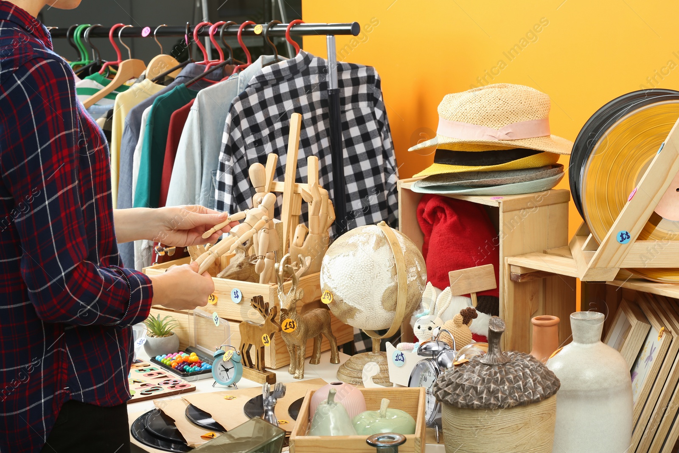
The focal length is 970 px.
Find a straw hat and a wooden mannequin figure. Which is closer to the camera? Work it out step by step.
Straw hat: pixel (496, 122), depth: about 172.9 cm
Wooden mannequin figure: pixel (268, 230), depth: about 193.3 cm
Comparison: 172.9 < 193.3
Answer: straw hat
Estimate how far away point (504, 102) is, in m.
1.729
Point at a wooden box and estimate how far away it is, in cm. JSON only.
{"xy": [249, 312], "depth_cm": 188.5}
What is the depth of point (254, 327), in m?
1.843
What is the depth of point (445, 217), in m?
1.853
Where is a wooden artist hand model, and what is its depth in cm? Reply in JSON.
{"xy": [315, 229], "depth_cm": 197.1}
